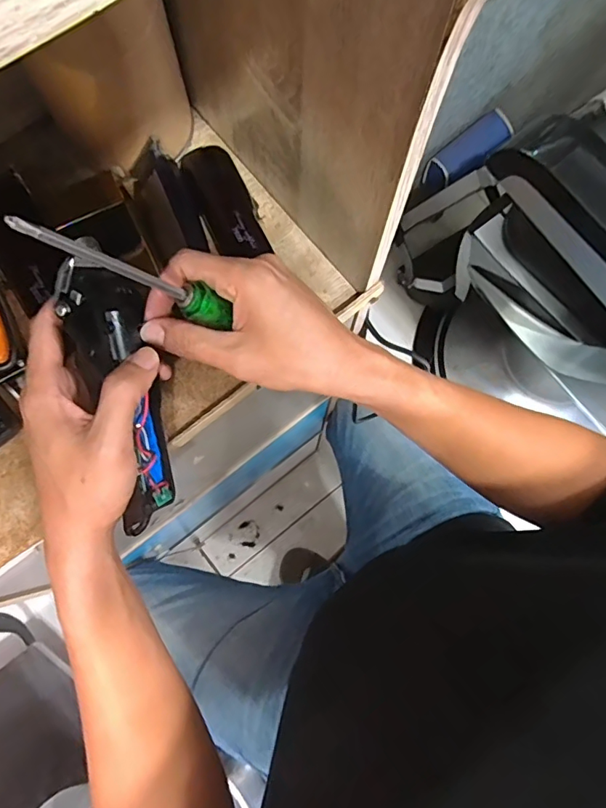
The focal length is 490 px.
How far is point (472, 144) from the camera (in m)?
1.024
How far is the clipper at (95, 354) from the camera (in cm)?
31.9
